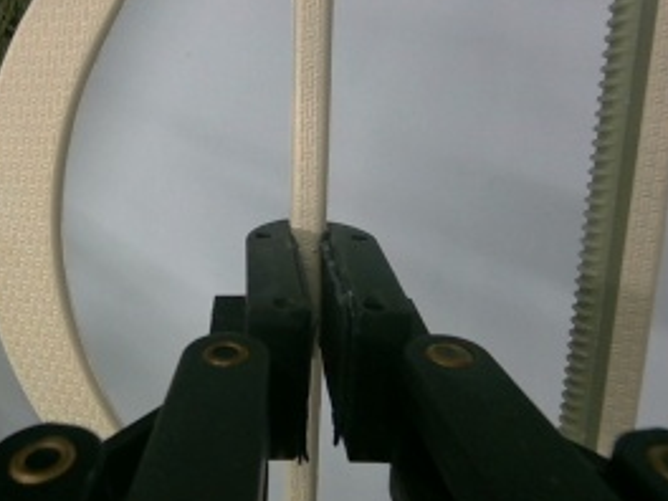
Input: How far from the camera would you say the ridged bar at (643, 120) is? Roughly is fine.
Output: 8 centimeters.
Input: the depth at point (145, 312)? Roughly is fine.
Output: 25 centimeters.
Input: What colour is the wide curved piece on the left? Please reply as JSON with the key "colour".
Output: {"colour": "cream"}
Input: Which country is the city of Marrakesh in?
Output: Morocco
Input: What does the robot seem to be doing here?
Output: It seems to be gripping a thin upright part between its fingers, perhaps to pick up or move the object.
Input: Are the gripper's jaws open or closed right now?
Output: The jaws are closed, pinched around something narrow.
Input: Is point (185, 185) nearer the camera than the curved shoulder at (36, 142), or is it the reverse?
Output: The curved shoulder at (36, 142).
